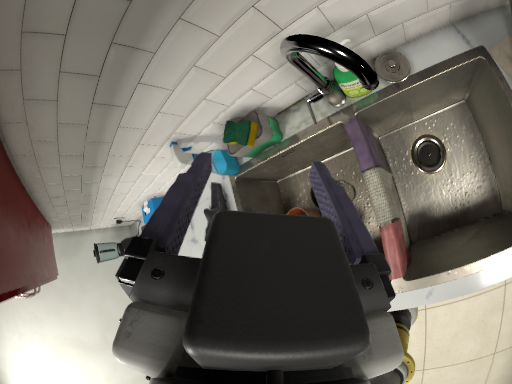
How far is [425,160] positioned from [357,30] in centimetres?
42.2

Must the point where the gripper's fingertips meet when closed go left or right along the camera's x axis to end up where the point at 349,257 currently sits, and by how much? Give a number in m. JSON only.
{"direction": "right", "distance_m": 0.039}

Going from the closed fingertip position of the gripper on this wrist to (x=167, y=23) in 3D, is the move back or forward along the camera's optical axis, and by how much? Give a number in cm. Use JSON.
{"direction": "forward", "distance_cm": 3.0}

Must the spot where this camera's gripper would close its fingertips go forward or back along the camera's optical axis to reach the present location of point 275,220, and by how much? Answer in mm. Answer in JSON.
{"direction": "back", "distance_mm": 118}

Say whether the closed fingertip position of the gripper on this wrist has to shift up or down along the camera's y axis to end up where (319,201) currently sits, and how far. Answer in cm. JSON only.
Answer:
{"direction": "down", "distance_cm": 2.8}

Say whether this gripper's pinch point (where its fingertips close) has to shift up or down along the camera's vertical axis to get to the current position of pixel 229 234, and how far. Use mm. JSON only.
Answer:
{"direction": "down", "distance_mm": 31}

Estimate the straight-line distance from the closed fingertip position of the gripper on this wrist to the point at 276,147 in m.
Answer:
0.397

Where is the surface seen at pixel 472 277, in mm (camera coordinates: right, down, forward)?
(443, 175, 232)

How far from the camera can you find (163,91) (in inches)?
13.06

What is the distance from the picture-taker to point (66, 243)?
1.074 meters

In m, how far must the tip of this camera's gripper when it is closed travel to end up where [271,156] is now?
0.402

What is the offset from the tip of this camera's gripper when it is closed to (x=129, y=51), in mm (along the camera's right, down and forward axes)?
(-190, -184, 49)

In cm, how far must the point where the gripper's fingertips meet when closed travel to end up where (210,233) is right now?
12.7

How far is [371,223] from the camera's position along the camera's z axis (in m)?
0.579

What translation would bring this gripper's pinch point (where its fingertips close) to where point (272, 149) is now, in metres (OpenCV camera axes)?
(0.040, -0.094, 0.390)

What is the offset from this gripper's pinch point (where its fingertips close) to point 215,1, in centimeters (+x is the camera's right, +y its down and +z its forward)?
(-5.7, -22.6, 1.9)

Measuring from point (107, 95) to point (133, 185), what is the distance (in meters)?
0.535

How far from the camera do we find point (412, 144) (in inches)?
18.96

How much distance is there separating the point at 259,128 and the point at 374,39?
1.094 ft

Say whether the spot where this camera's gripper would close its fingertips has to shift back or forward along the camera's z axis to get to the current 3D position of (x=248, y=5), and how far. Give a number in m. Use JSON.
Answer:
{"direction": "forward", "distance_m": 0.038}
